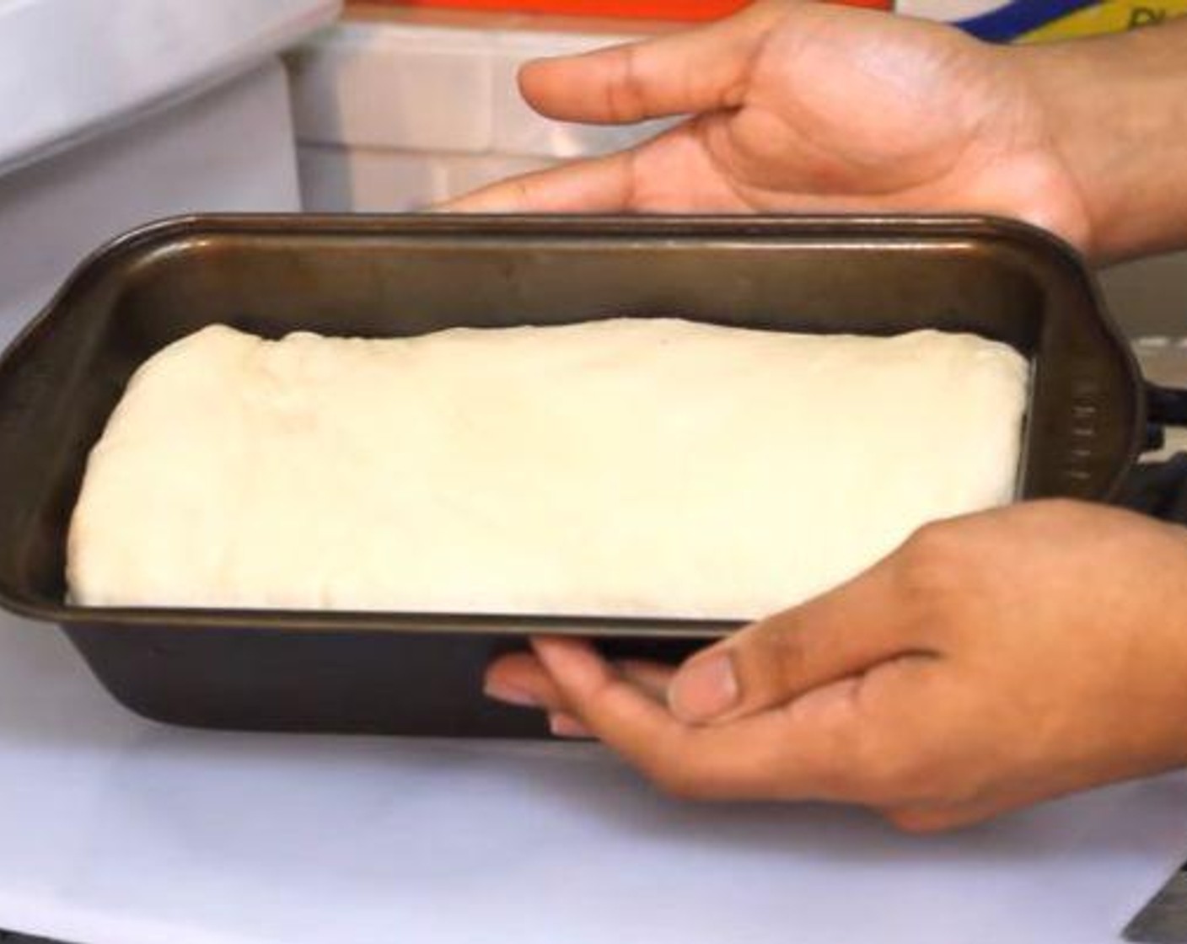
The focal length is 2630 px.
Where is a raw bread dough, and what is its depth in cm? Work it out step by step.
Position in the image: (538, 468)
Edge pixels: (82, 496), (1015, 439)
Size in the image = sqrt((1015 - 82)^2 + (496 - 439)^2) = 935 px
True size ≈ 22.0 cm
Depth = focal length * true size / size in the image = 2630 * 22.0 / 935 = 61.9 cm
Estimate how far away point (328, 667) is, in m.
0.568
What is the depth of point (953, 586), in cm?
53.5
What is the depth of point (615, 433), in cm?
63.3
